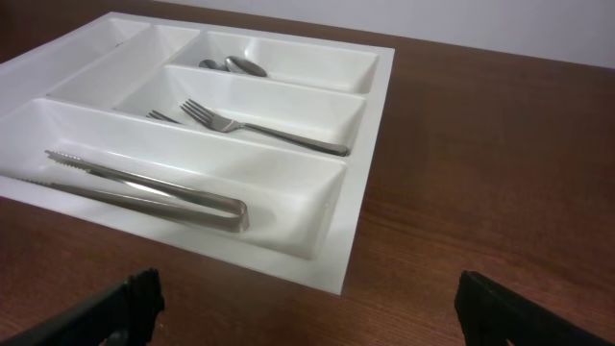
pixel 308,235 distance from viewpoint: 255 mm
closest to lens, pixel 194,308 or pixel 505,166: pixel 194,308
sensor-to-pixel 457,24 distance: 514 mm
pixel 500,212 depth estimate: 279 mm
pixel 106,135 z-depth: 310 mm
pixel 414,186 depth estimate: 299 mm
